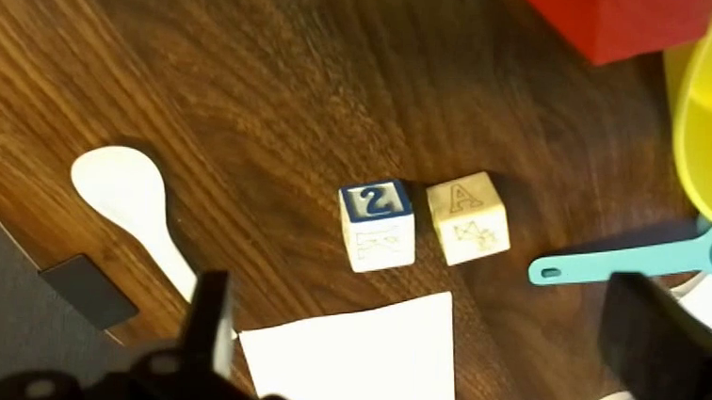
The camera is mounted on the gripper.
What is the distance between the camera and point (520, 360) in millimetres?
Answer: 445
Report the depth value at the white spoon near (124, 187). (in millimetres)
Answer: 303
If you measured from the camera, would point (230, 74) or point (182, 305) be closer?
Answer: point (230, 74)
What's the z-distance of point (285, 392) from the camera in millimetres?
Answer: 422
